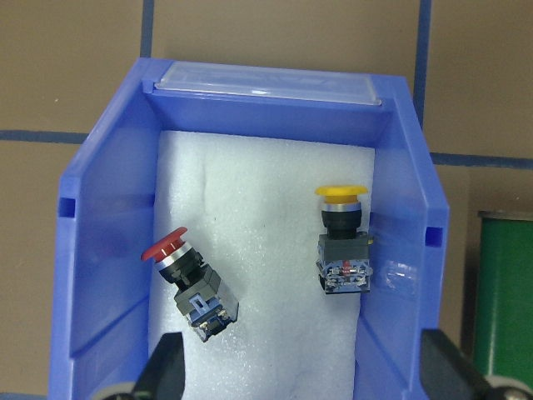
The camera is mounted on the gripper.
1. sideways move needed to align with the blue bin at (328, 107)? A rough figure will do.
Right by 3 cm.
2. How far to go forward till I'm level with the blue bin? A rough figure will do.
11 cm.
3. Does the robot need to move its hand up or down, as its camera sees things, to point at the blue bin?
Up.
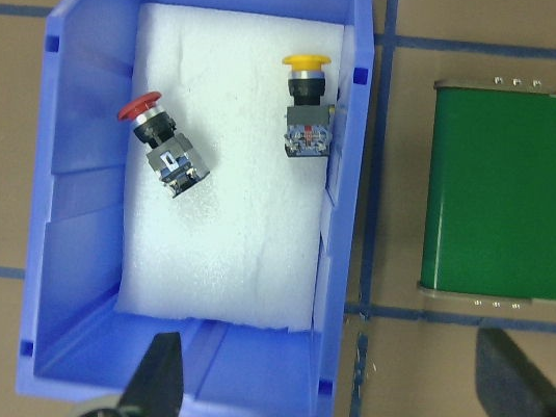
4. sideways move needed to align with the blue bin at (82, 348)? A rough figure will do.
Left by 16 cm.
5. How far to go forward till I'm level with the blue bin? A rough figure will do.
18 cm.
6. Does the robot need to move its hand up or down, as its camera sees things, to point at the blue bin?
Down.
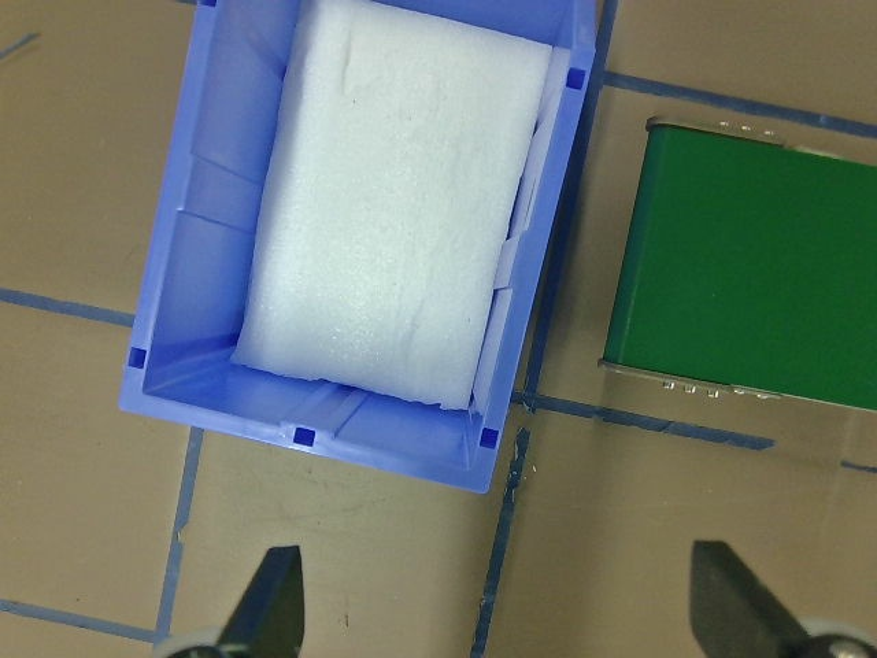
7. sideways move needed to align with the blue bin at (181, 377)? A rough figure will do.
Left by 16 cm.
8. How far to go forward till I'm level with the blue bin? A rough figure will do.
21 cm.
